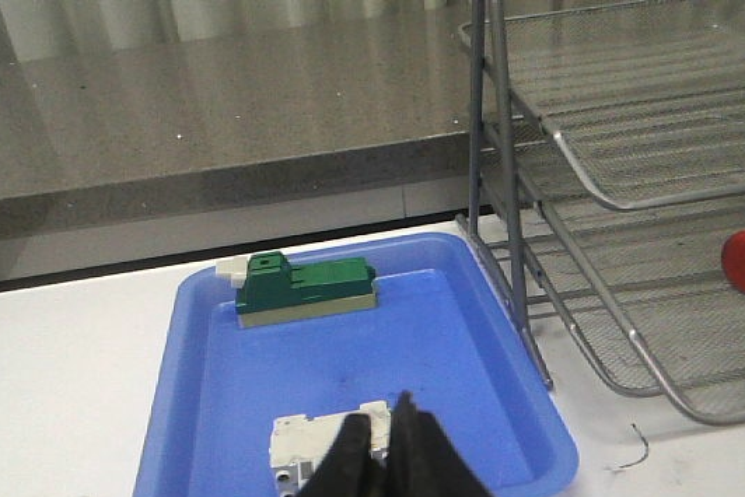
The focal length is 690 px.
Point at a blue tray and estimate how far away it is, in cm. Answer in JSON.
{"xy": [439, 339], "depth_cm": 54.7}
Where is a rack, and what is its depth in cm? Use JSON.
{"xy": [660, 126], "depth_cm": 46.4}
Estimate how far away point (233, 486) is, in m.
0.439
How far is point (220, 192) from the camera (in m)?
0.677
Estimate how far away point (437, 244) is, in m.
0.629
